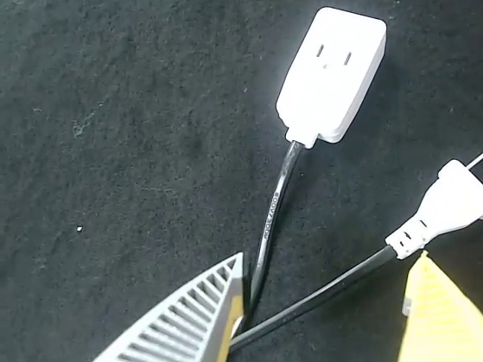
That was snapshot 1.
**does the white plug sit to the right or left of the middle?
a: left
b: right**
b

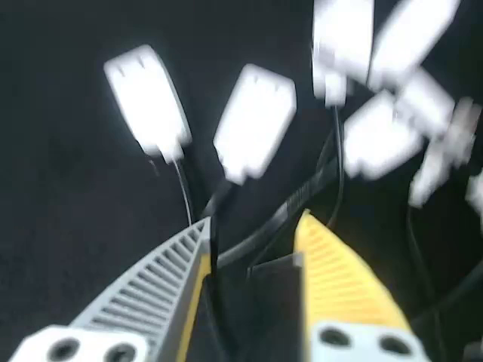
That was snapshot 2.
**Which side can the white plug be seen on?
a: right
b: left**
b

